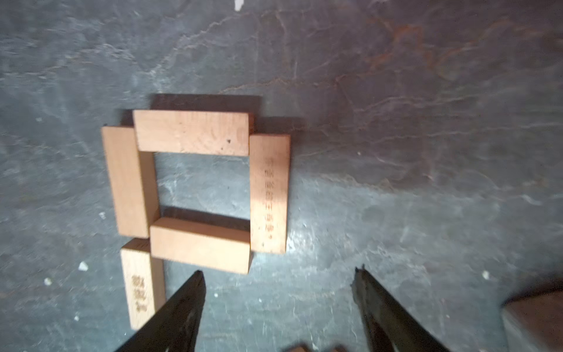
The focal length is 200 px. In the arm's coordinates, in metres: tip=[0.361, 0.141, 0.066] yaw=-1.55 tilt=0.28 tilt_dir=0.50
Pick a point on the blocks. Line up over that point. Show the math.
Blocks: pixel (192, 134)
Going straight down, the gripper lands at: (287, 238)
Offset right in the picture ≈ -0.062 m
Offset up in the picture ≈ 0.064 m
Picture right, in the arm's axes = (cos(yaw), sin(yaw)) = (cos(-1.55), sin(-1.55)) = (0.021, -1.000)
Picture up, in the arm's axes = (-sin(yaw), cos(yaw)) = (1.000, 0.021)
Move = offset right × picture right + offset up × picture up = -0.062 × (0.021, -1.000) + 0.064 × (1.000, 0.021) = (0.063, 0.063) m
Goal = tip + move = (0.361, 0.141) + (0.063, 0.063) = (0.424, 0.204) m
Distance to move = √(0.063² + 0.063²) = 0.089 m
Lined up to begin with (within 0.02 m)? 0.089 ≥ 0.02, so no
